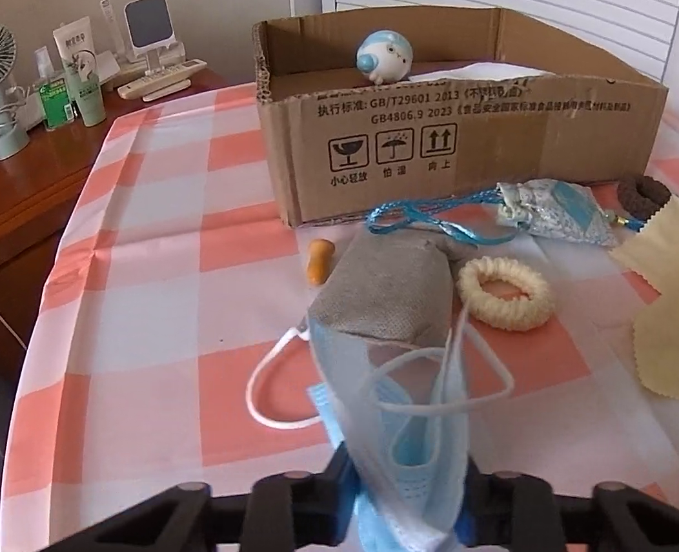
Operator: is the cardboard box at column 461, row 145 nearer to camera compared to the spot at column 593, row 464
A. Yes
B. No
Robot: B
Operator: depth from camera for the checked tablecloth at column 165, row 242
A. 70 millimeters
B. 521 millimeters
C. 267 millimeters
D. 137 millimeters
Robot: C
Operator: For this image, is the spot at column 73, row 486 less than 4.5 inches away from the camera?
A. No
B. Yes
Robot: A
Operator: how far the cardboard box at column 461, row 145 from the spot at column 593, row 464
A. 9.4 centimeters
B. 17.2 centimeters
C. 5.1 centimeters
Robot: B
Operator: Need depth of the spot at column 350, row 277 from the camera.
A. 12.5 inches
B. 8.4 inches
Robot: B
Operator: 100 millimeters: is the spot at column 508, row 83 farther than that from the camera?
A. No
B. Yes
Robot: B
